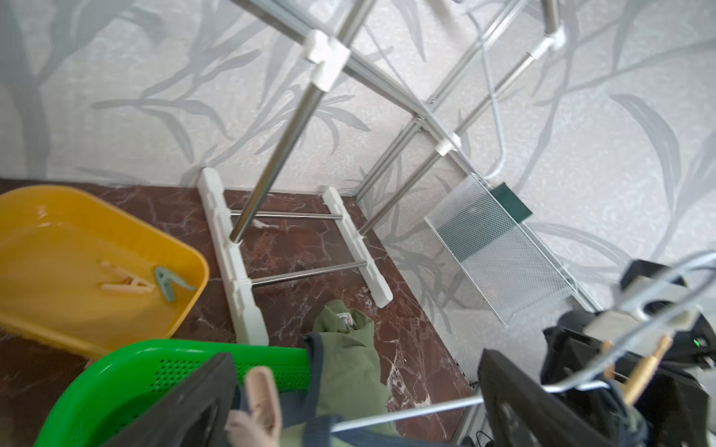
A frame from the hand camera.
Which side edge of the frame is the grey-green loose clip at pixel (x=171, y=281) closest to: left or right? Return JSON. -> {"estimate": "left"}
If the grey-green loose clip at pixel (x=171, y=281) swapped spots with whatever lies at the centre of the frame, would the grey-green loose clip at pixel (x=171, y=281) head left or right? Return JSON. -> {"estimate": "right"}
